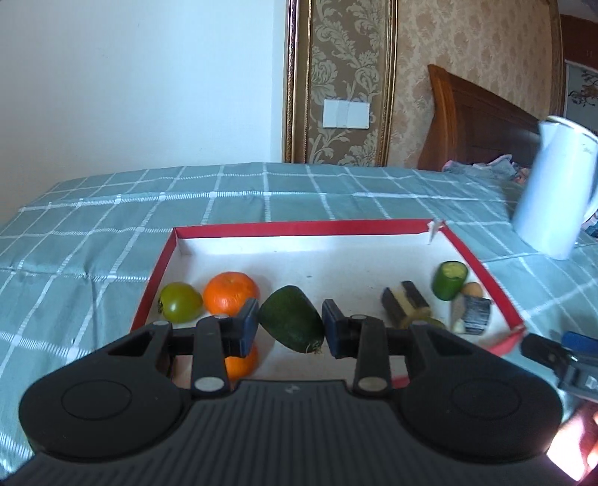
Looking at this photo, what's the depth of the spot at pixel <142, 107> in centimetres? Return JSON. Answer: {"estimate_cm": 66.0}
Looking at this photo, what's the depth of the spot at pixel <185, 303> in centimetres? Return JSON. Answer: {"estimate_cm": 20.3}
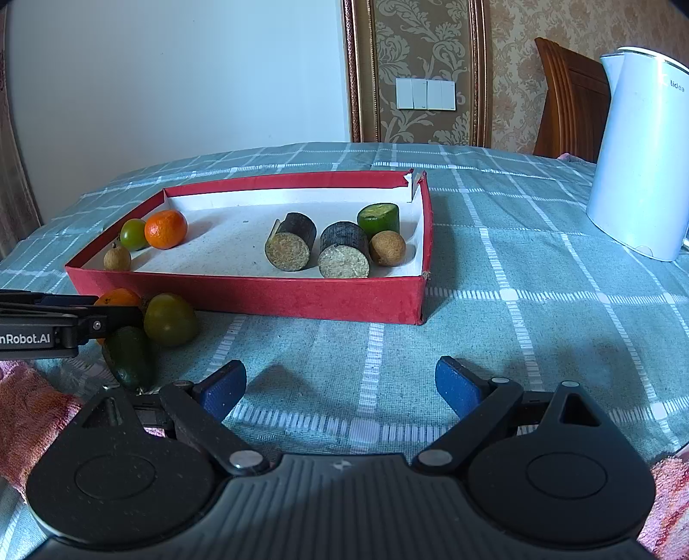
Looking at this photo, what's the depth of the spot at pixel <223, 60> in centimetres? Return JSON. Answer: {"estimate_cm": 70.3}
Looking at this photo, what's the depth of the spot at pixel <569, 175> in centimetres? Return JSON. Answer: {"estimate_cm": 44.3}
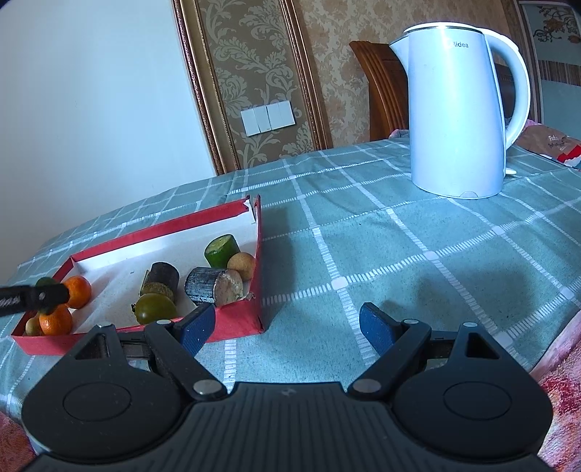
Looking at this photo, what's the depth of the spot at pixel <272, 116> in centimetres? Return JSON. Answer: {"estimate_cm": 83.5}
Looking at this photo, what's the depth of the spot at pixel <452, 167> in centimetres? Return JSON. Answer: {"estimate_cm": 28.6}
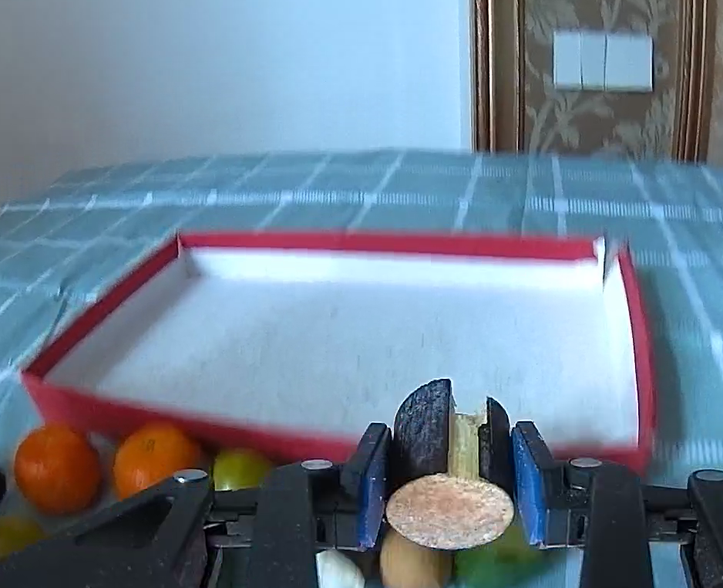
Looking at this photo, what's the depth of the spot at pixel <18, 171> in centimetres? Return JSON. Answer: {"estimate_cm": 100.1}
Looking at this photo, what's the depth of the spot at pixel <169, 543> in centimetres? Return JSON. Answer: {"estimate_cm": 7.0}
